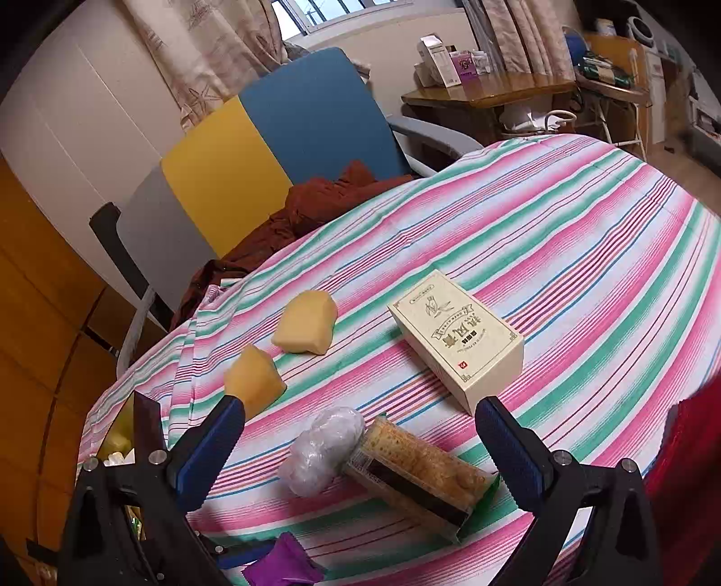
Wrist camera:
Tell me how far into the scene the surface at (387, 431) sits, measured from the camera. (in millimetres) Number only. 192
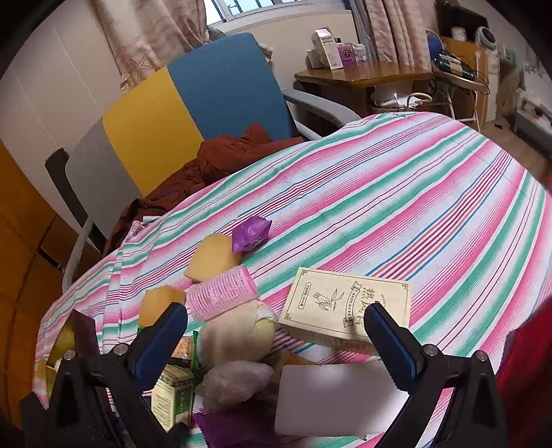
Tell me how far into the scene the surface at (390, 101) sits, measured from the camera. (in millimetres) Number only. 720
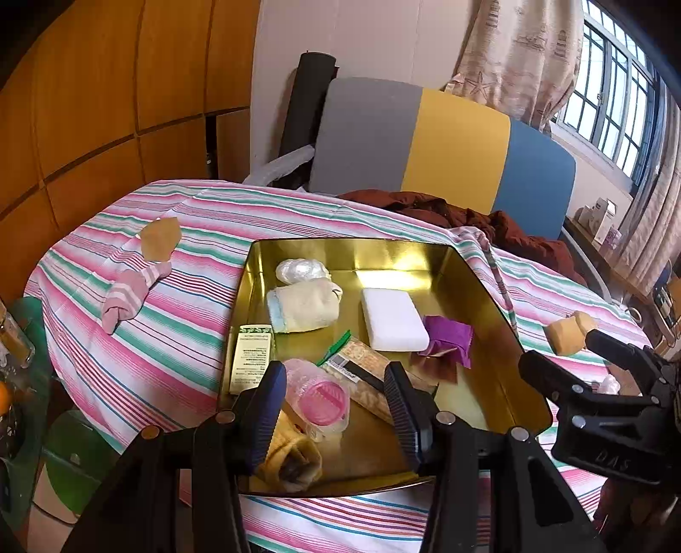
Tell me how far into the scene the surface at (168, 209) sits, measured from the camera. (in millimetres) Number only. 445
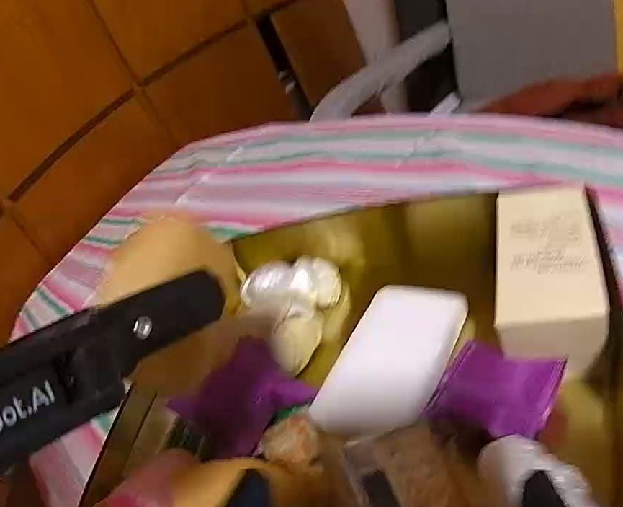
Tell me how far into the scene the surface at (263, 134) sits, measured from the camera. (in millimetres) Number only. 640
